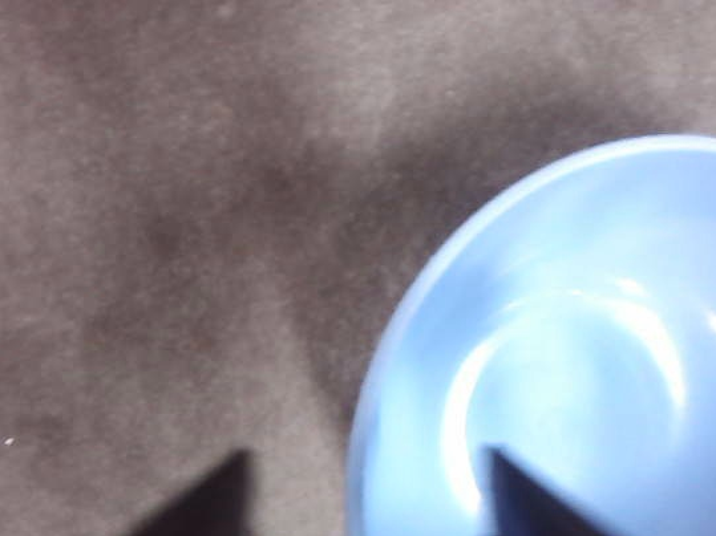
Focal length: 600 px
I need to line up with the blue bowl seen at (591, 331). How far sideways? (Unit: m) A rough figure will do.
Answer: It's 0.06m right.
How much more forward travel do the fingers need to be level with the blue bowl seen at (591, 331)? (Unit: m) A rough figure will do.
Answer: Still 0.04m.
